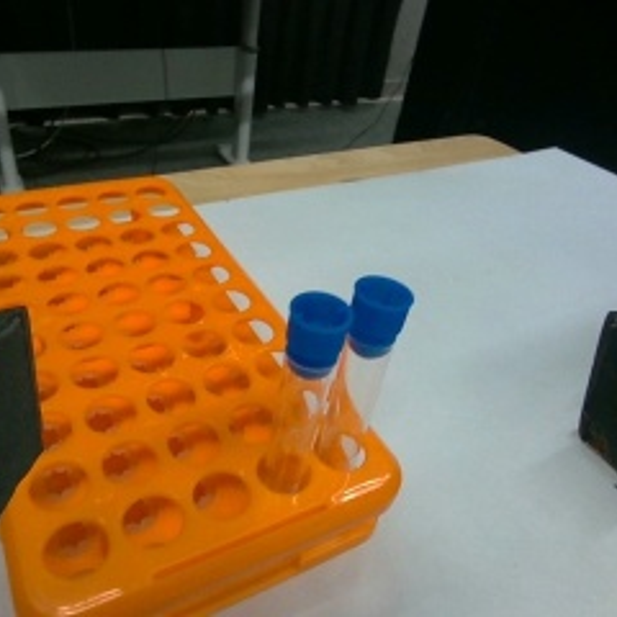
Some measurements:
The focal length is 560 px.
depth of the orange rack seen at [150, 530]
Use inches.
6.6 in
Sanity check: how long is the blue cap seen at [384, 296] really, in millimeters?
22 mm
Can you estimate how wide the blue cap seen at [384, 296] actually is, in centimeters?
1.4 cm
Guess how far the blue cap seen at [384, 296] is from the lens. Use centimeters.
15.2 cm
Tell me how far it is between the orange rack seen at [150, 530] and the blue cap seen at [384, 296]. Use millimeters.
98 mm
